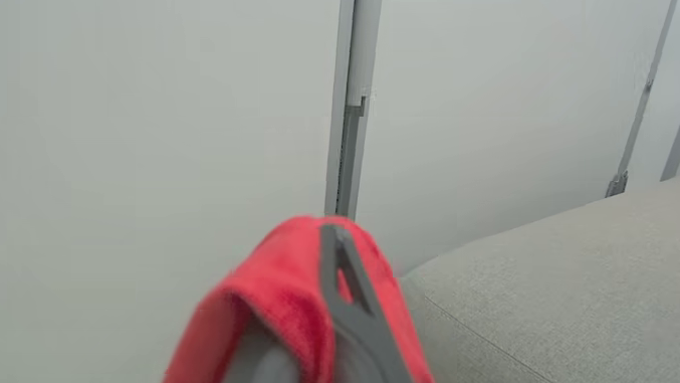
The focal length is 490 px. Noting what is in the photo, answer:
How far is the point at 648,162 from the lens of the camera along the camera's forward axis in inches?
57.12

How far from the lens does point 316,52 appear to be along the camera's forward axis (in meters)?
0.71

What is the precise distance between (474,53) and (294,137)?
40.8cm

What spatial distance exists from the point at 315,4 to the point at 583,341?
52.6 centimetres

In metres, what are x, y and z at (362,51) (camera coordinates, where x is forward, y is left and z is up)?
(0.766, -0.035, 0.216)

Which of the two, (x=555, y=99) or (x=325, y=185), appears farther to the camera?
(x=555, y=99)

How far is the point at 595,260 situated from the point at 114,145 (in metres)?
0.60

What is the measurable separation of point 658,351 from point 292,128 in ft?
1.69

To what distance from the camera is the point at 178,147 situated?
0.62 m

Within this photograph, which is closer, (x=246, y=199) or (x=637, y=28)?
(x=246, y=199)

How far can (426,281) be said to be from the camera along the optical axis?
2.002 ft

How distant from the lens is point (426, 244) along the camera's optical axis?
1.04 m

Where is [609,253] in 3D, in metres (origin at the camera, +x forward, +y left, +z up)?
(0.634, -0.346, -0.080)

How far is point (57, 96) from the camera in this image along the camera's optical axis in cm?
51.6

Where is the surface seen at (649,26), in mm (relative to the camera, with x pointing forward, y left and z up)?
(1329, -829, 442)

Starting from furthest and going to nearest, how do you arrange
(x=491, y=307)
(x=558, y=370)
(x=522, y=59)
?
(x=522, y=59), (x=491, y=307), (x=558, y=370)

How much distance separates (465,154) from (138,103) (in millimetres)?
664

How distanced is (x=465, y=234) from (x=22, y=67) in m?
0.91

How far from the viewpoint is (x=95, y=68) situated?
0.53 m

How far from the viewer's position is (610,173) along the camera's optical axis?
4.982 feet

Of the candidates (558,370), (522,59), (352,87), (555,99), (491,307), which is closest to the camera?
(558,370)

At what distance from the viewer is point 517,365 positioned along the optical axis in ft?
1.57

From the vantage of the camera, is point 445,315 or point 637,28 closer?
point 445,315
